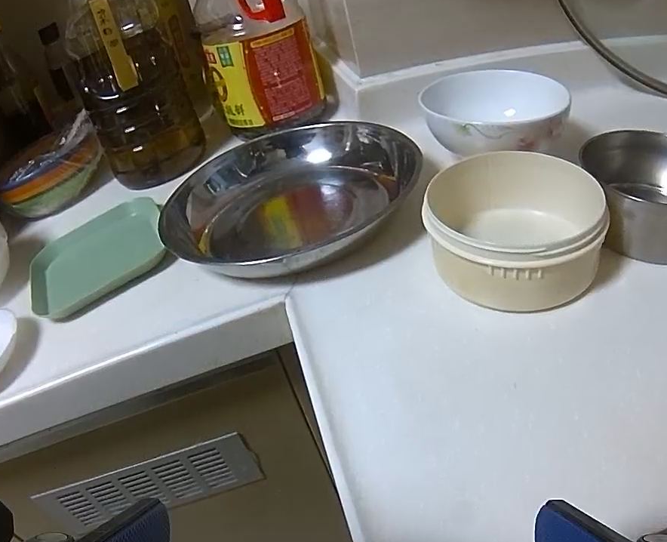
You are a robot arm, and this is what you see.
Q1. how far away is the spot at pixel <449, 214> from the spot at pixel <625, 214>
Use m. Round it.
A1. 0.12 meters

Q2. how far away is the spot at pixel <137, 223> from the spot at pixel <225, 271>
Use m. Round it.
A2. 0.17 meters

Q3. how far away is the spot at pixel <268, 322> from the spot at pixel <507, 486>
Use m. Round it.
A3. 0.20 meters

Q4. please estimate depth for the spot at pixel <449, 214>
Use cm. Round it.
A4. 38 centimeters

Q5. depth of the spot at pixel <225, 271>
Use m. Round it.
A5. 0.40 meters

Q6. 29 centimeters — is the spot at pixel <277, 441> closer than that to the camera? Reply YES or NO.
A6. NO

